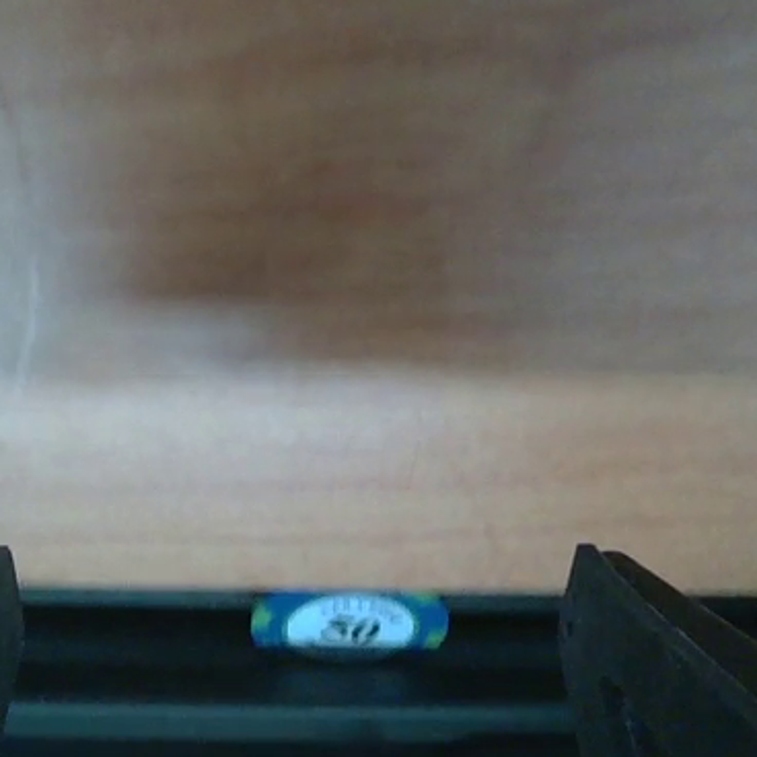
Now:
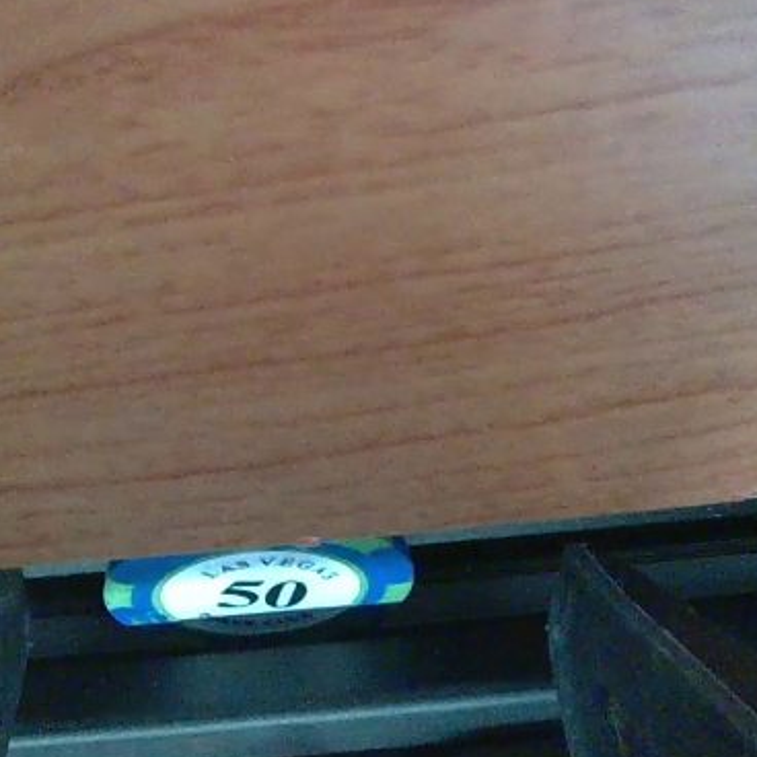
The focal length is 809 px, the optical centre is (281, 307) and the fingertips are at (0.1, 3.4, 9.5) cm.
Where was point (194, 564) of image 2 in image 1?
[315, 602]
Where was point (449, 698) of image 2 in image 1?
[463, 706]
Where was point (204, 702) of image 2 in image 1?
[297, 698]
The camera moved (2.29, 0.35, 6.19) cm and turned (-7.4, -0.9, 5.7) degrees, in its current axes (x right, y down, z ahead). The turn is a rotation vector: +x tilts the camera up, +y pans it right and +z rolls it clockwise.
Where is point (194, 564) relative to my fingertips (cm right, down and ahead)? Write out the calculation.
In image 1: (315, 602)
Lens distortion: small
With the camera's turn undone = (315, 602) rotated by (7.4, 0.9, -5.7) degrees = (349, 484)
Parallax in x = 349 - 194 = 155 px
Pixels from centre = 349 - 281 = 68 px
Depth = (focal length · move right - pixels from centre · move ahead) / parallax = (809 · 2.29 - 68 · 6.19) / 155 = (1852.61 - 420.92) / 155 = 1431.69 / 155 = 9.2 cm
Right of the camera = (x - centre x) · depth / focal length = (194 - 281) · 9.2 / 809 = -1.0 cm
Down from the camera = (y - centre y) · depth / focal length = (564 - 307) · 9.2 / 809 = 2.9 cm
From the fingertips = (right, down, depth) - fingertips = (-1.0, 2.9, 9.2) - (0.1, 3.4, 9.5) = (-1.1, -0.5, -0.3) cm
Would closing now pinch that exact spot? yes
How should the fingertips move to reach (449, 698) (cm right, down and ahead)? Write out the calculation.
In image 1: (463, 706)
Lens distortion: small
With the camera's turn undone = (463, 706) rotated by (7.4, 0.9, -5.7) degrees = (499, 565)
Parallax in y = 565 - 698 = -133 px
Pixels from centre = 565 - 307 = 258 px
Depth = (focal length · move down - pixels from centre · move ahead) / parallax = (809 · 0.35 - 258 · 6.19) / (-133) = (283.15 - 1597.02) / (-133) = -1313.87 / (-133) = 9.9 cm
Right of the camera = (x - centre x) · depth / focal length = (449 - 281) · 9.9 / 809 = 2.1 cm
Down from the camera = (y - centre y) · depth / focal length = (698 - 307) · 9.9 / 809 = 4.8 cm
From the fingertips = (right, down, depth) - fingertips = (2.1, 4.8, 9.9) - (0.1, 3.4, 9.5) = (2.0, 1.4, 0.4) cm
Would closing now pinch that exact spot? maybe
